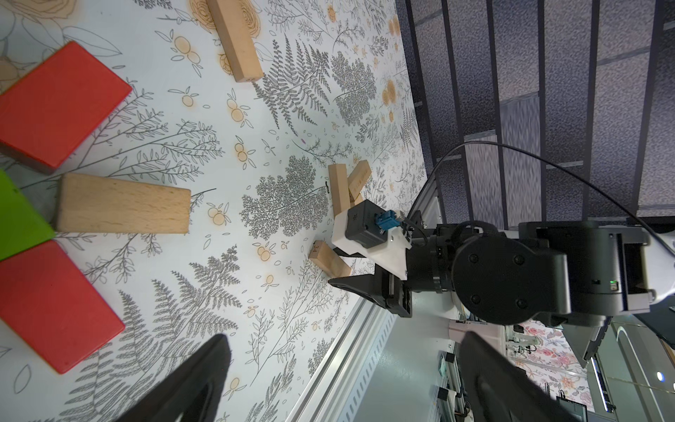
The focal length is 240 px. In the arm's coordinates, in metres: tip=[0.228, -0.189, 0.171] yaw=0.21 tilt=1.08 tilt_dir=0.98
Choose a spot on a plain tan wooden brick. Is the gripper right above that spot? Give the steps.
Plain tan wooden brick: at (102, 204)
Spot straight below the gripper: (183, 303)
Gap right in the image ≈ -0.059 m
Gap up in the image ≈ 0.059 m
Image right, in the arm's axes = (cos(yaw), sin(yaw)) = (cos(0.21), sin(0.21)) = (0.978, 0.208)
Image up, in the arm's axes = (-sin(yaw), cos(yaw)) = (-0.208, 0.978)
Move = gap right × image right + gap up × image up = -0.059 × (0.978, 0.208) + 0.059 × (-0.208, 0.978) = (-0.070, 0.045) m
New position = tip + move = (0.228, -0.189) + (-0.070, 0.045) = (0.158, -0.144) m
Length of the move = √((-0.070)² + 0.045²) = 0.083 m
Lined up (within 0.02 m)? 0.083 ≥ 0.02, so no
